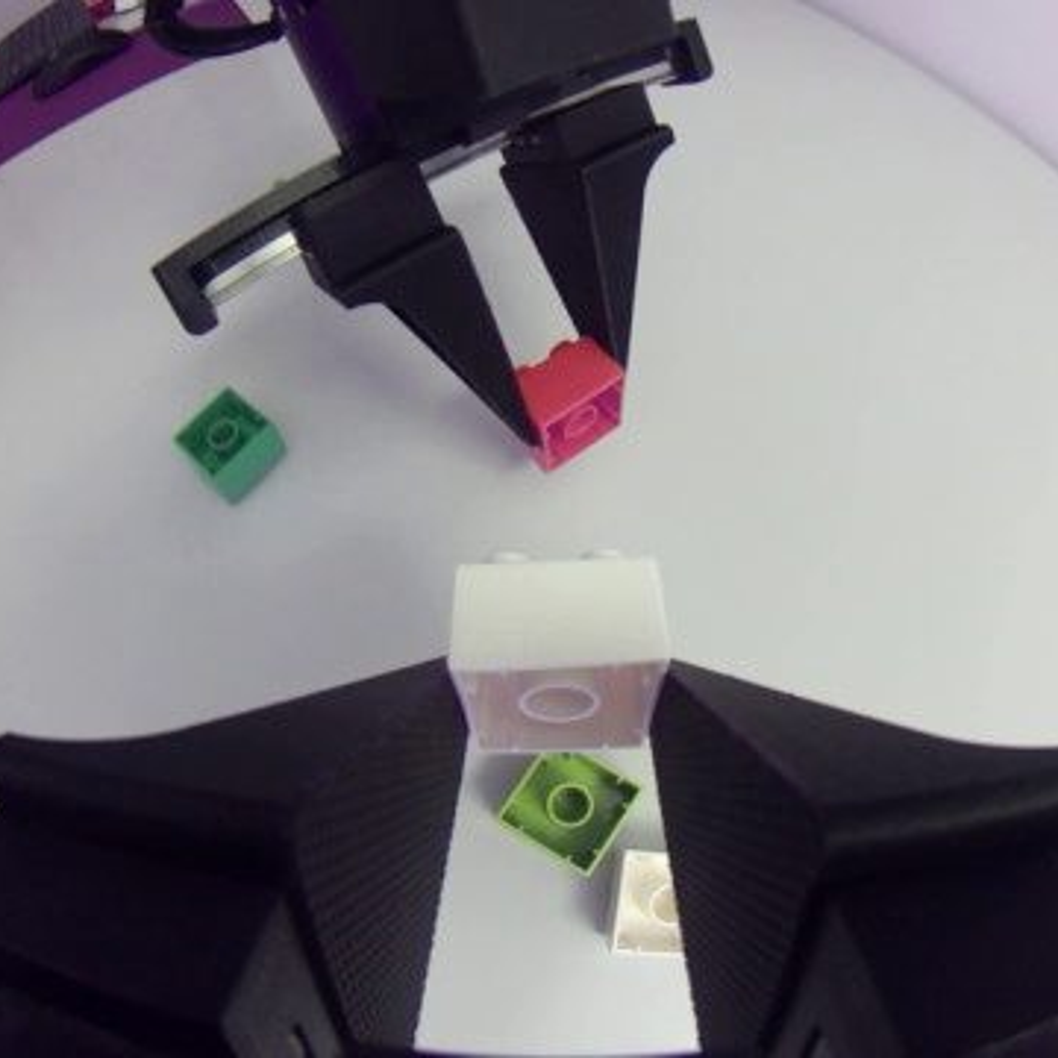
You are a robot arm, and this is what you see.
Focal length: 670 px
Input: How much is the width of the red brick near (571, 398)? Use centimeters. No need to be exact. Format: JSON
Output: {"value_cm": 3}
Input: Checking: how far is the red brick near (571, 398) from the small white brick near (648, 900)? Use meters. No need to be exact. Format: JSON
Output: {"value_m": 0.15}
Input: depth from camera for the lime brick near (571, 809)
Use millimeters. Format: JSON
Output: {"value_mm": 179}
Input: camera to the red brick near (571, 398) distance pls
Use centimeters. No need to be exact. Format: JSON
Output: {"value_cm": 20}
